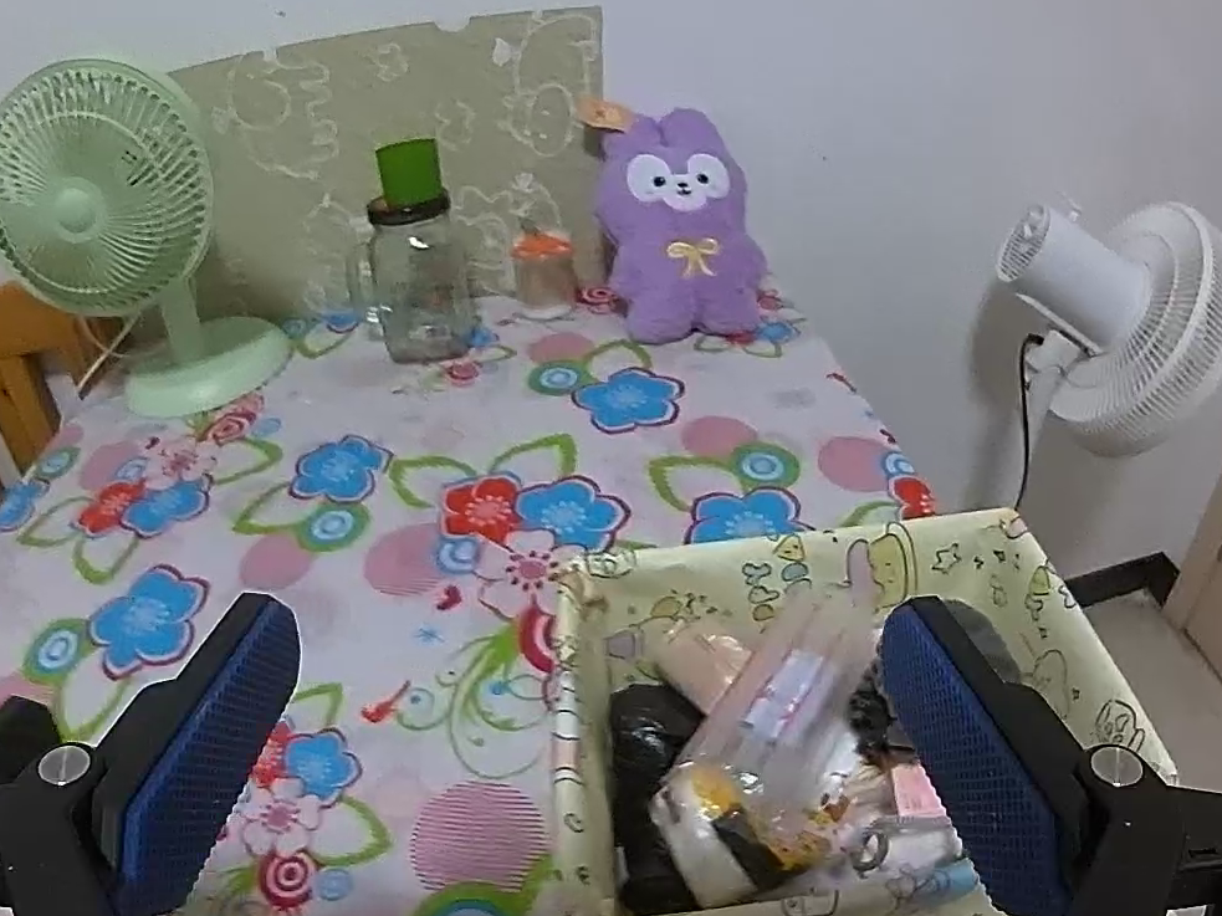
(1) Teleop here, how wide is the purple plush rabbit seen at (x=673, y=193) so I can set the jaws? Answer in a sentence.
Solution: It's about 11.8 cm across.
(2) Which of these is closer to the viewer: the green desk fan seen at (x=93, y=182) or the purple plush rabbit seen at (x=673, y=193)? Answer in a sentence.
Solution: It's the green desk fan.
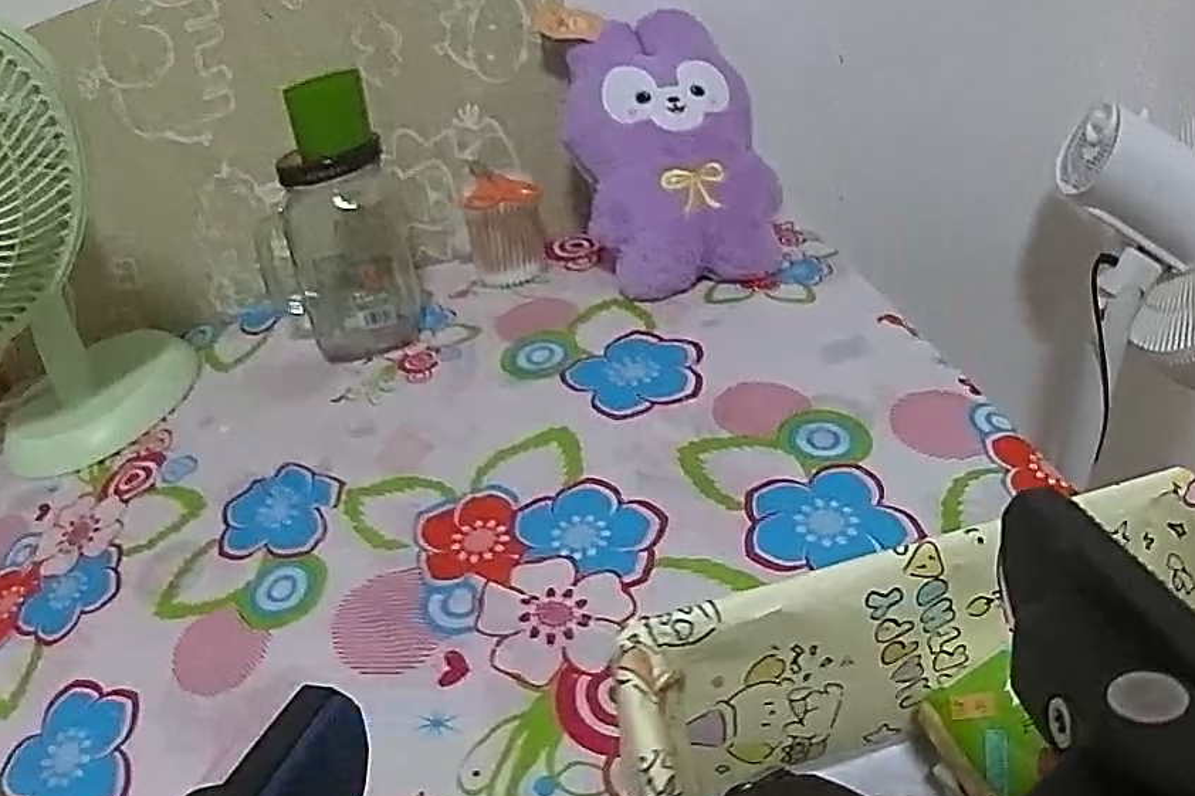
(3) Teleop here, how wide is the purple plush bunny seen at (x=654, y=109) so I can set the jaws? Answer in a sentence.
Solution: It's about 11.7 cm across.
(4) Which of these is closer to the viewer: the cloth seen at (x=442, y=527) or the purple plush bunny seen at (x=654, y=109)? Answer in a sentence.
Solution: It's the cloth.
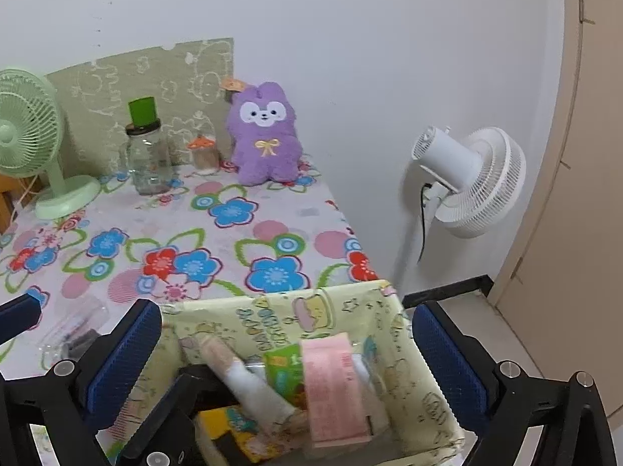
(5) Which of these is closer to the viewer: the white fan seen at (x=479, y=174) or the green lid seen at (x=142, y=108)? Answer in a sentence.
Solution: It's the green lid.
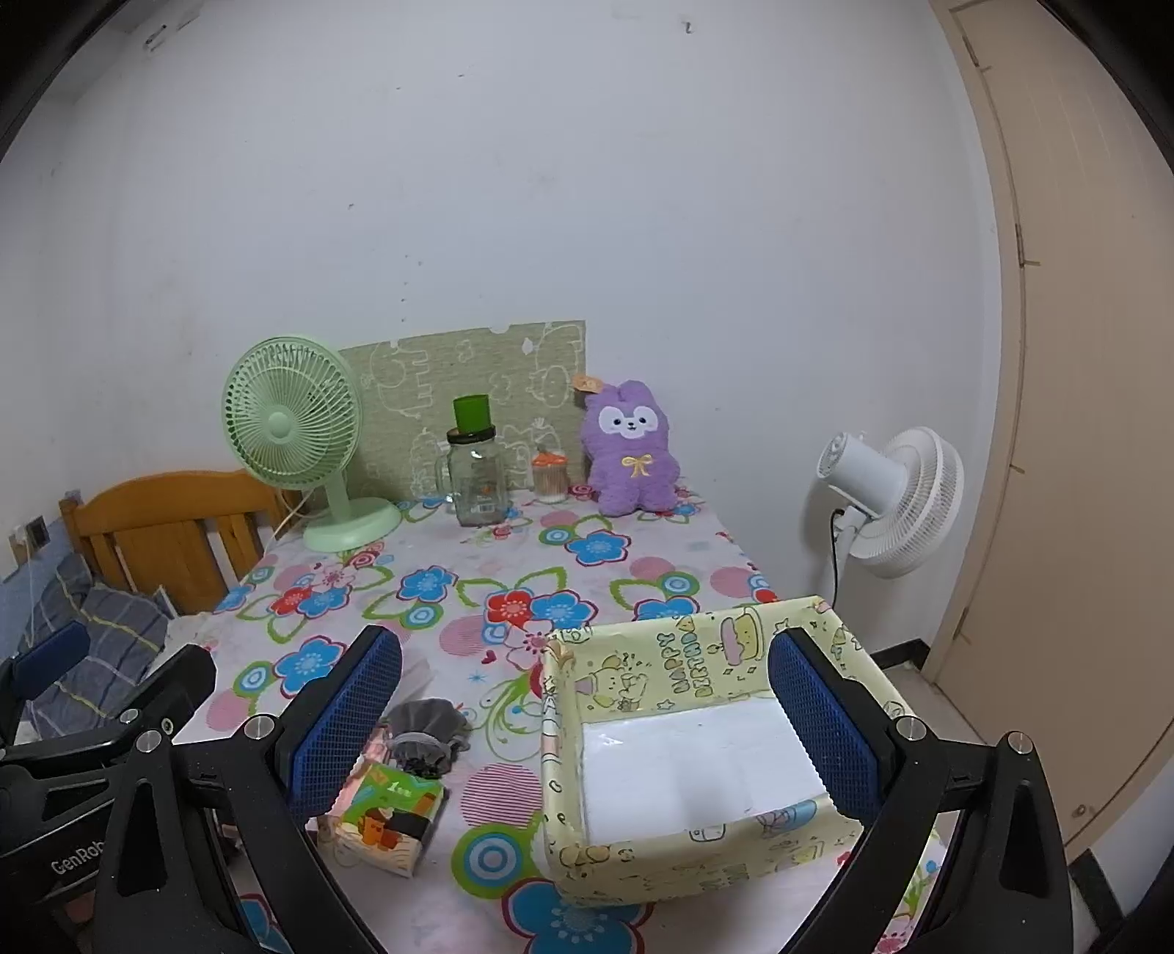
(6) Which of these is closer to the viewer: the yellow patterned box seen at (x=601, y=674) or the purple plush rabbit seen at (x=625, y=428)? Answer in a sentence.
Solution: It's the yellow patterned box.
